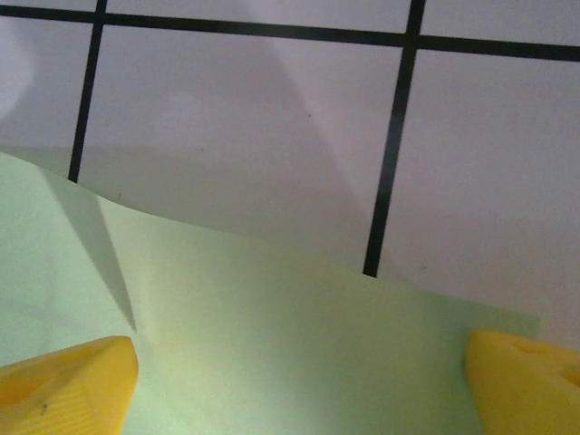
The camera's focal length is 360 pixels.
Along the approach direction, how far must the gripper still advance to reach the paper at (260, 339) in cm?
approximately 1.0 cm
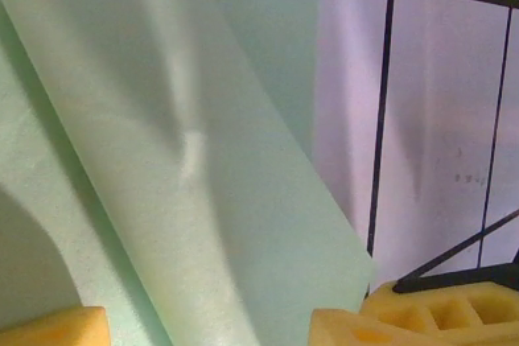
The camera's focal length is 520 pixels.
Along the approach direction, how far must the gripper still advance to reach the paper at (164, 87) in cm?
approximately 1.8 cm
